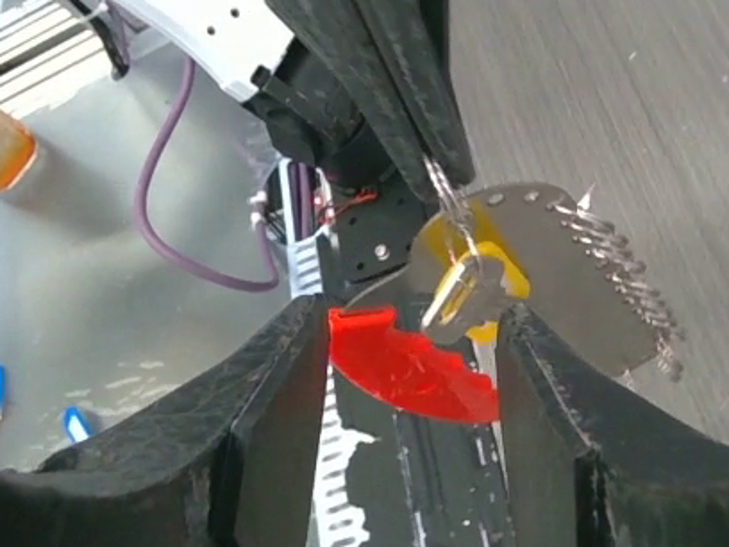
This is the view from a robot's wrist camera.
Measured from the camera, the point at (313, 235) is 60.9 cm away.
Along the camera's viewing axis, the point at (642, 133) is 51.3 cm out.
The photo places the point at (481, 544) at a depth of 46.0 cm.
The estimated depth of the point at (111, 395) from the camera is 63.8 cm.
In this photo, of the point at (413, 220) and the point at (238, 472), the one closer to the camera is the point at (238, 472).
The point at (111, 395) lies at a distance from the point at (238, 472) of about 59.4 cm.
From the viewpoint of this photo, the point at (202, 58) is 47.7 cm away.
